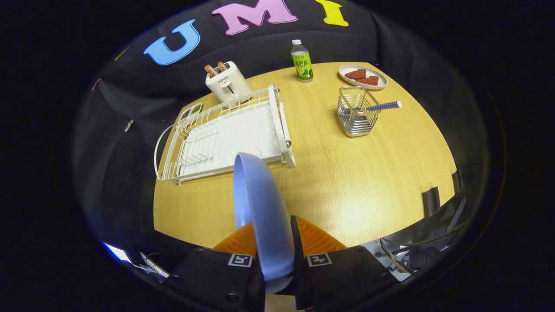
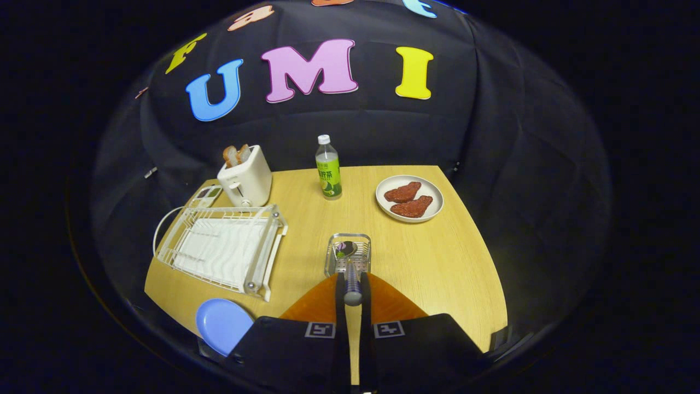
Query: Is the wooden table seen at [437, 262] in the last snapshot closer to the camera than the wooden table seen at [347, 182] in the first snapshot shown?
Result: No
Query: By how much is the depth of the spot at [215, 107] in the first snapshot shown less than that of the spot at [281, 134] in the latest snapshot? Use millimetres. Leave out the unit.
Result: 246
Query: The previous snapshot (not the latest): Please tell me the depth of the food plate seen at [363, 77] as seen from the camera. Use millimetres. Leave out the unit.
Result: 394
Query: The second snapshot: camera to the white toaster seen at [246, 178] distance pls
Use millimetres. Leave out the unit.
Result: 441
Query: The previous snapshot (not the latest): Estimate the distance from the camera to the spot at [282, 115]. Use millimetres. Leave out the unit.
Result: 390
